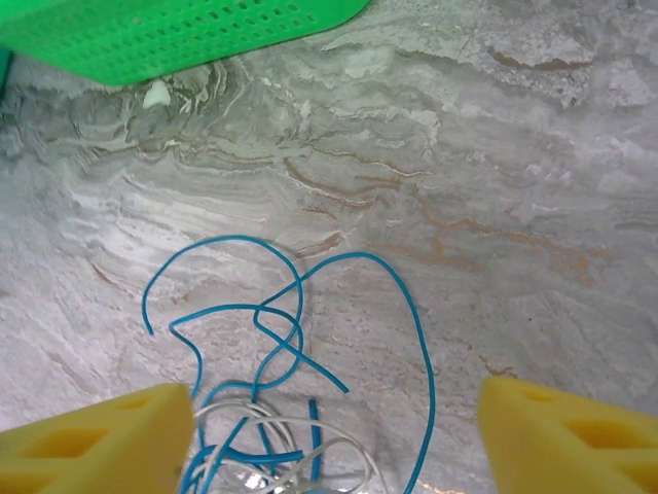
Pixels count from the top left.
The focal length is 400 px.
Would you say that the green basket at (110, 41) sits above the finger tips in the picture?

yes

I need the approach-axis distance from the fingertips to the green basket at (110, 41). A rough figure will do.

15cm

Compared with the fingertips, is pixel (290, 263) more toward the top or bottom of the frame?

top

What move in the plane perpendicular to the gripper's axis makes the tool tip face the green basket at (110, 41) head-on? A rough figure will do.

11cm left, 8cm up

